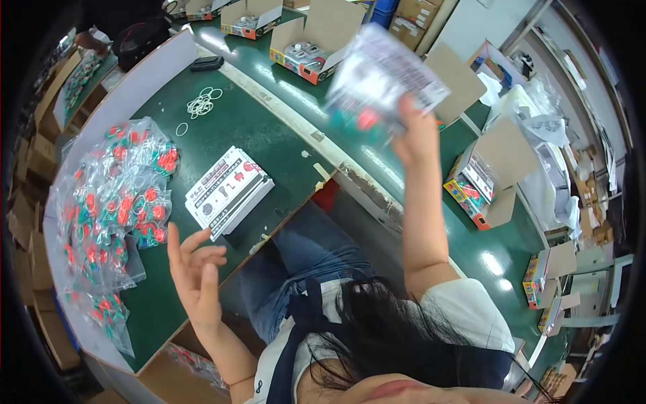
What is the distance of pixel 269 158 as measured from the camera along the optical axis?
39.8 centimetres

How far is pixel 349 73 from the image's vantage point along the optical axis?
18.0 centimetres

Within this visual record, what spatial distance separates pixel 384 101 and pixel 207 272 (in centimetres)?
27.9

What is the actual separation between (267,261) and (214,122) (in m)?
0.46

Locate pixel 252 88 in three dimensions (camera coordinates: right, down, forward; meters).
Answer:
(-0.172, -0.278, 0.436)

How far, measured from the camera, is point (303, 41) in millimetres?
479

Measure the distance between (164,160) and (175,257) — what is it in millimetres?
306

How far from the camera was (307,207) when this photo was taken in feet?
1.98

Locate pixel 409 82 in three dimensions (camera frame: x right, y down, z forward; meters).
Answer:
(0.102, -0.139, 0.198)

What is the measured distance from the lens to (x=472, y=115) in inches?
20.37

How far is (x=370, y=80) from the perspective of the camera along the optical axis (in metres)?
0.19

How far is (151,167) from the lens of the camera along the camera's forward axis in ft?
1.10

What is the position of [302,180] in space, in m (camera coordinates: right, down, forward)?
(-0.038, -0.038, 0.392)

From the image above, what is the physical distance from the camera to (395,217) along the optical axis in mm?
403

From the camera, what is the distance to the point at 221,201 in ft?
1.02
